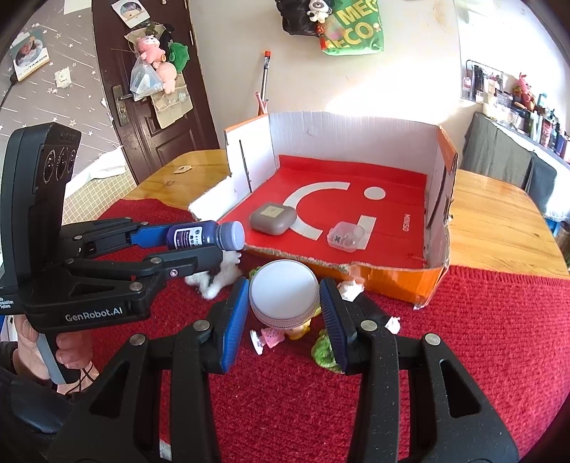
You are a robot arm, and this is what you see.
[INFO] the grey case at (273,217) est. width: 5.1 centimeters
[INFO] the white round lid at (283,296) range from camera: 11.2 centimeters
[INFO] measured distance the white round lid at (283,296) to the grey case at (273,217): 14.7 centimeters
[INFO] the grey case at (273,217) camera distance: 25.0 centimeters
